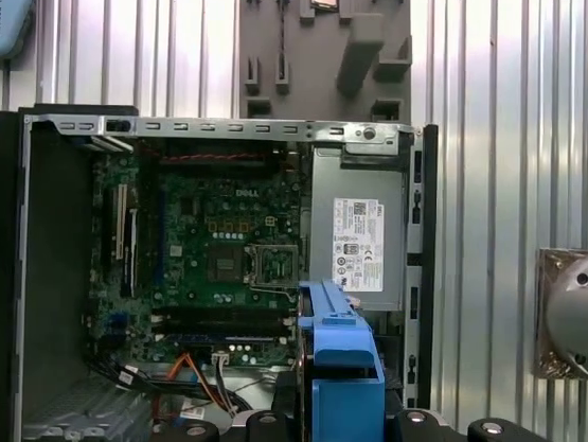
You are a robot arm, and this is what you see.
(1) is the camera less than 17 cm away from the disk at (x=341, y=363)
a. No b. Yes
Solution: b. Yes
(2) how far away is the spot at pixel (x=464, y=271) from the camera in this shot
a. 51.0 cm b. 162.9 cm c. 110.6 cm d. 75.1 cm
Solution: a. 51.0 cm
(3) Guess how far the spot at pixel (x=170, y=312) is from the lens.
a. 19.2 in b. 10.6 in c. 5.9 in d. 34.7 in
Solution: a. 19.2 in
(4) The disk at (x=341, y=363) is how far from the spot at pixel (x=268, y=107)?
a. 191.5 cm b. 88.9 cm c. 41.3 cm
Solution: c. 41.3 cm
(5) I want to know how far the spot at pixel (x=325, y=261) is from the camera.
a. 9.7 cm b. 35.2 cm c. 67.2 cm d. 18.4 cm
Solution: b. 35.2 cm
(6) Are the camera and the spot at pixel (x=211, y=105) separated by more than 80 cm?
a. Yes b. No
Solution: b. No
